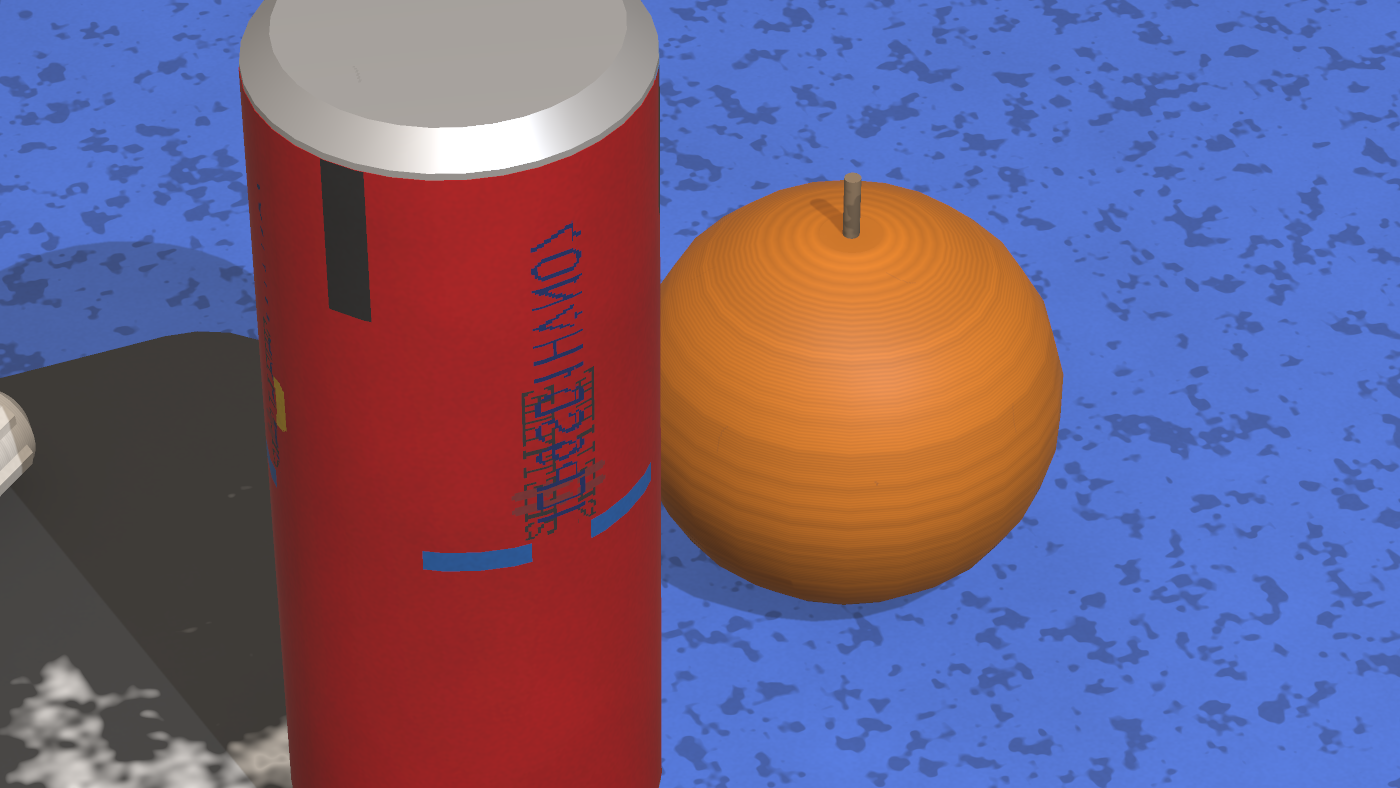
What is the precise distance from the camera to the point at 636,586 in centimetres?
61.7

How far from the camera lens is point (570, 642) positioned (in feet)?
2.00

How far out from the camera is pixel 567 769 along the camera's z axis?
2.049ft

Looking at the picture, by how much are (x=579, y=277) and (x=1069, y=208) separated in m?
0.21

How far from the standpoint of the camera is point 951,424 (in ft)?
2.16

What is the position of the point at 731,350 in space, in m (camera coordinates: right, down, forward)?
(0.005, -0.006, 0.660)

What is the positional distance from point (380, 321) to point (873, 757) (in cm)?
13.2

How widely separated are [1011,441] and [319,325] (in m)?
0.13

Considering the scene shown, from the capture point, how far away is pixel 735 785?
2.177 ft

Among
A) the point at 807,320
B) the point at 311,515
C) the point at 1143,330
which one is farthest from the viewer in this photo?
the point at 1143,330

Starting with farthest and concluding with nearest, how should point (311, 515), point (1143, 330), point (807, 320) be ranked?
point (1143, 330) → point (807, 320) → point (311, 515)

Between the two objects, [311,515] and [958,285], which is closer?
[311,515]

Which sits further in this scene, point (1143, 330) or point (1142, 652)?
point (1143, 330)

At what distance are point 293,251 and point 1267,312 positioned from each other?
8.98 inches

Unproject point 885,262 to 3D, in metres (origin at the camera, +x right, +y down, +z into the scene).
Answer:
(0.027, -0.019, 0.663)

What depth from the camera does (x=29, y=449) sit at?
2.307 feet

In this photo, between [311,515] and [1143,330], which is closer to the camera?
[311,515]

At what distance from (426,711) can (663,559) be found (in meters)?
0.10

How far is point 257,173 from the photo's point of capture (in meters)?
0.57

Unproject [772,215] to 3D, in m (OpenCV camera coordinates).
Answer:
(0.011, -0.026, 0.674)

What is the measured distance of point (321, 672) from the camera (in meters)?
0.62

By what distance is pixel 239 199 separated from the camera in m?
0.77

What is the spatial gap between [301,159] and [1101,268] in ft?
0.75
